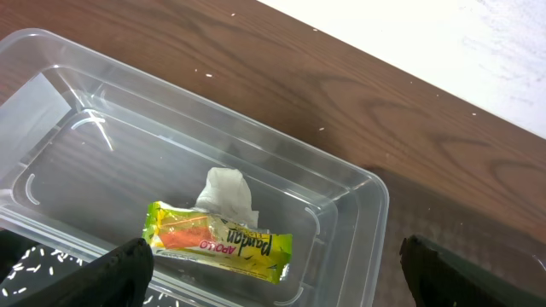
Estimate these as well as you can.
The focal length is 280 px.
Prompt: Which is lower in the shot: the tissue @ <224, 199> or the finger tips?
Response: In the shot, the finger tips appear lower than the tissue @ <224, 199>.

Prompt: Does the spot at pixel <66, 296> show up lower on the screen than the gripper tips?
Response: Yep.

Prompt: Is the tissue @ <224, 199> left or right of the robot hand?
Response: Left for the tissue @ <224, 199>.

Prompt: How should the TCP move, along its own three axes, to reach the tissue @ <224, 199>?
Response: The gripper should go 48 millimetres to the left, 84 millimetres down and 150 millimetres forward.

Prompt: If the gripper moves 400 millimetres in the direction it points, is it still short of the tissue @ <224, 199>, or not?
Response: nope

